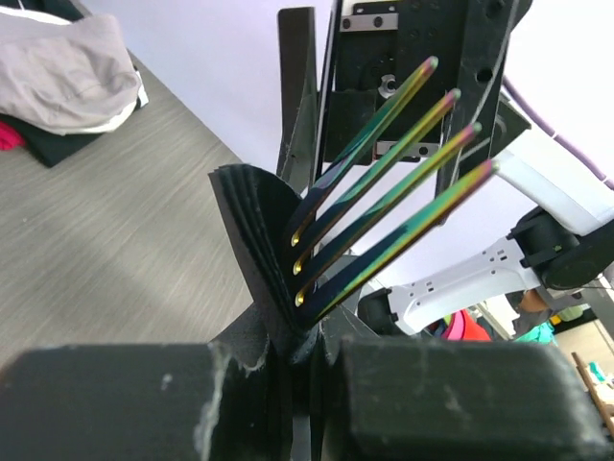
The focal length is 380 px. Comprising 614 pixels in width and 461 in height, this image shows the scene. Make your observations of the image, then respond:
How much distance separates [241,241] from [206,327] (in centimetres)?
43.5

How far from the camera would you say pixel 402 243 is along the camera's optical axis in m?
0.084

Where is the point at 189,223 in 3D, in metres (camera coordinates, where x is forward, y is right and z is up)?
(0.571, -0.180, 0.014)

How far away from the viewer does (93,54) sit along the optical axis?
497 mm

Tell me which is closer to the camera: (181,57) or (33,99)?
(33,99)

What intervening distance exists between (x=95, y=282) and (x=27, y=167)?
0.157 m

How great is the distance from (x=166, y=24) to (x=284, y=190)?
74.7 cm

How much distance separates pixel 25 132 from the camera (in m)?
0.423

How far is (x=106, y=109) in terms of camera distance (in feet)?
1.551

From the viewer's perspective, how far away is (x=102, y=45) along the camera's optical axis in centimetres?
51.1

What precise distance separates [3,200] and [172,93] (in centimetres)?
41.4

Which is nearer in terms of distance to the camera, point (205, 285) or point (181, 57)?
point (205, 285)

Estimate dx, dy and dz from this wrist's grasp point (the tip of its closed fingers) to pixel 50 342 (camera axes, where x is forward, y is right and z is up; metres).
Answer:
(0.202, -0.239, -0.085)

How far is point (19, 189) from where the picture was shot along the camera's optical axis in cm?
40.7

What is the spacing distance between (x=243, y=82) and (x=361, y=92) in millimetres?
555

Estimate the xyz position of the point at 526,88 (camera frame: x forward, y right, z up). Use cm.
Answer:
(62.6, 36.7, 24.1)

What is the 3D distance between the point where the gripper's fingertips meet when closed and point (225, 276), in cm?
43.7

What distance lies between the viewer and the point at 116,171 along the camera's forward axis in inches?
20.46

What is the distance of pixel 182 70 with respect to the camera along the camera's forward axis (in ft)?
2.416

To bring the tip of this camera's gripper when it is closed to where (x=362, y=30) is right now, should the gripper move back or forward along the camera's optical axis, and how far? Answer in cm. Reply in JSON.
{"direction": "forward", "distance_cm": 8.1}

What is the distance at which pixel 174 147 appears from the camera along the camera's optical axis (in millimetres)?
640

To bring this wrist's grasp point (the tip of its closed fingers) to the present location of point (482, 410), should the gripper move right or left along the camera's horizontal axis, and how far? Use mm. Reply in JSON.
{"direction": "right", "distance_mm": 17}

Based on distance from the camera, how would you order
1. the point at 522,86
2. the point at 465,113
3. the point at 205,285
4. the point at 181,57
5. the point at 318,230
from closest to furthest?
the point at 318,230
the point at 465,113
the point at 205,285
the point at 522,86
the point at 181,57

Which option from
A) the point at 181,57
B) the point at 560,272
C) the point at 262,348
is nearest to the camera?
the point at 262,348

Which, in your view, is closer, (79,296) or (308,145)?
(308,145)

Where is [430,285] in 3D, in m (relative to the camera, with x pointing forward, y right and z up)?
(0.545, 0.177, -0.077)
